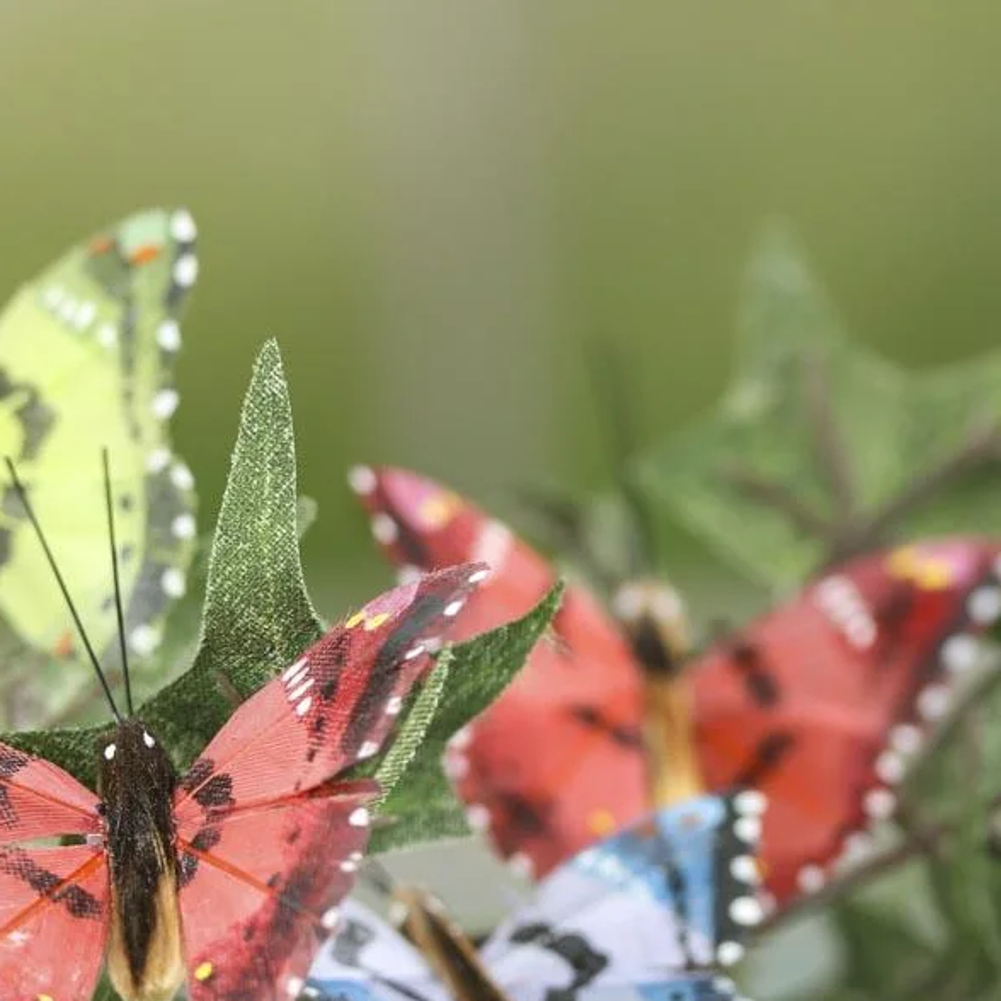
Operator: I want the one farther from the camera, the green butterfly wing located at x=63, y=431 or the artificial green leaf located at x=234, y=593.
Robot: the green butterfly wing
Operator: Estimate how far from the lens the blue and white butterfly located at x=571, y=974 is.
Robot: 28.9 centimeters
Operator: Straight-line distance, the blue and white butterfly located at x=571, y=974 to the decorative butterfly pick located at x=126, y=841?
Robot: 5.8 centimeters
